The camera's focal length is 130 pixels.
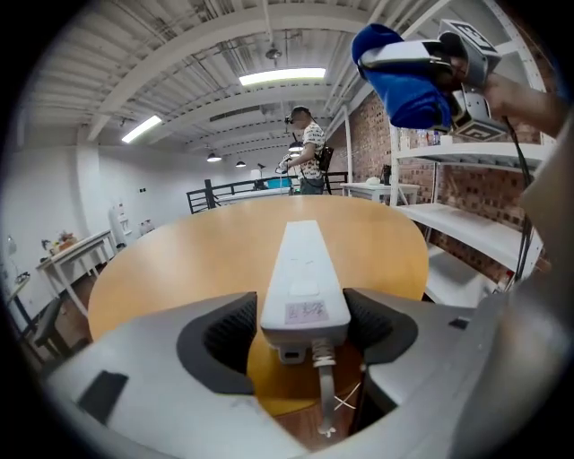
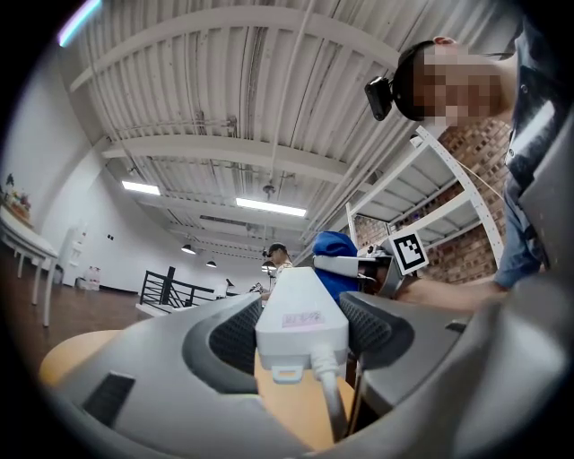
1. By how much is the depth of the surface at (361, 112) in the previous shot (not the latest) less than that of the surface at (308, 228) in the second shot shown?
1.31 m
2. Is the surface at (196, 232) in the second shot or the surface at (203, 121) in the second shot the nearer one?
the surface at (203, 121) in the second shot
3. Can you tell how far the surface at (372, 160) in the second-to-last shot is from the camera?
2.12 m
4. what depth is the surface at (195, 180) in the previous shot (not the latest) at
3.90 m
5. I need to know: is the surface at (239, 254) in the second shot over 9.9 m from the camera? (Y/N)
N
